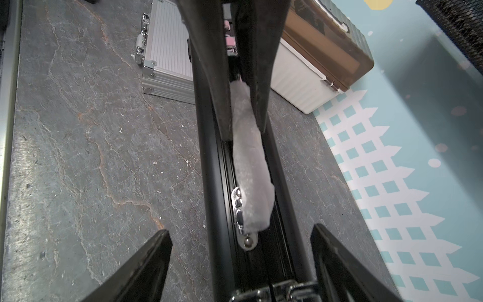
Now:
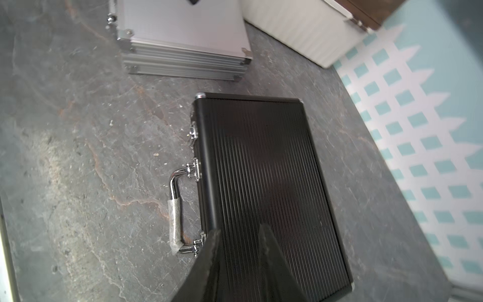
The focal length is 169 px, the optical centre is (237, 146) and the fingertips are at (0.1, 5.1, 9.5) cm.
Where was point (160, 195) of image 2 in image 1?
[152, 199]
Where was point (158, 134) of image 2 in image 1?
[160, 146]
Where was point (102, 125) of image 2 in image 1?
[113, 131]
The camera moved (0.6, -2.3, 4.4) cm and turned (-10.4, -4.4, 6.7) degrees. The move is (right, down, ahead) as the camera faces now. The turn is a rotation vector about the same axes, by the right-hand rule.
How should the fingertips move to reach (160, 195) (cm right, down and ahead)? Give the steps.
Match in image 1: (152, 199)
Lens distortion: small
With the camera's turn undone = (152, 199) rotated by (10.4, 4.4, -6.7) degrees = (175, 174)
Shift in y = 174 - 195 = -21 px
Pixels from centre = 174 - 146 = 28 px
Depth = (focal length * move down - pixels from centre * move ahead) / shift = (169 * (-2.3) - 28 * 4.4) / (-21) = (-388.7 - 123.2) / (-21) = -511.9 / (-21) = 24.4 cm
Right of the camera ~ -11.3 cm
Down from the camera ~ 6.5 cm
Offset = (right, down, depth) - fingertips = (-11.3, 6.5, 24.4) - (0.1, 5.1, 9.5) = (-11.4, 1.4, 14.9) cm
If I closed now, would that point be between the fingertips? no
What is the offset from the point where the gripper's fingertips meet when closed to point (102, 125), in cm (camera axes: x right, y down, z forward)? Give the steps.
Match in image 1: (113, 131)
Lens distortion: small
With the camera's turn undone = (113, 131) rotated by (10.4, 4.4, -6.7) degrees = (127, 115)
Shift in x = 127 - 102 = 25 px
Pixels from centre = 127 - 237 = -110 px
Depth = (focal length * move right - pixels from centre * move ahead) / shift = (169 * 0.6 - (-110) * 4.4) / 25 = (101.4 - (-484)) / 25 = 585.4 / 25 = 23.4 cm
Right of the camera ~ -18.8 cm
Down from the camera ~ -2.7 cm
Offset = (right, down, depth) - fingertips = (-18.8, -2.7, 23.4) - (0.1, 5.1, 9.5) = (-18.9, -7.8, 13.9) cm
If I closed now, would that point be between the fingertips? no
